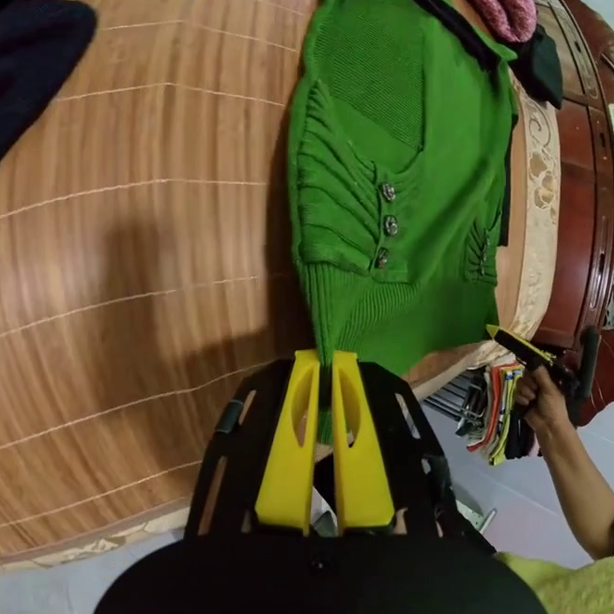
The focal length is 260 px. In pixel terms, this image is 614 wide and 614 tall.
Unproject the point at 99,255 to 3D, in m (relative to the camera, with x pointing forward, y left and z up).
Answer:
(0.090, 0.085, 0.025)

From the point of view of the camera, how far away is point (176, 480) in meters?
0.125

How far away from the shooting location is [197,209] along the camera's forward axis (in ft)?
0.357

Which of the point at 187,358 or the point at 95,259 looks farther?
the point at 187,358

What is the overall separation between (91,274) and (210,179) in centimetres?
6.4

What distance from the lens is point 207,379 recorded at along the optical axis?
12.8cm

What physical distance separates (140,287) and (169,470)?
0.105 metres

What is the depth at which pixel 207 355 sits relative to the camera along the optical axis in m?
0.125

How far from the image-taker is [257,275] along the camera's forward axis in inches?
5.20

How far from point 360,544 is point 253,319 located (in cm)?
11.2

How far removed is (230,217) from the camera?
0.118 metres

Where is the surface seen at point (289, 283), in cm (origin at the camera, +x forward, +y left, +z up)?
(14.5, 0.9, 1.3)

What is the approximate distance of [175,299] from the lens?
11.2 centimetres

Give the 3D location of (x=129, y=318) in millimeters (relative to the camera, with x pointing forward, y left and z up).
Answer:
(102, 78, -2)

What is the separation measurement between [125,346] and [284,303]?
3.29 inches

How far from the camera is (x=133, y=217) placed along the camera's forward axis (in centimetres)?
9.5

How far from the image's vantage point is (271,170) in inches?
4.81

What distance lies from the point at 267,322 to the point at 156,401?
7.1 cm

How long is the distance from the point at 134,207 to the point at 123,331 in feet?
0.174
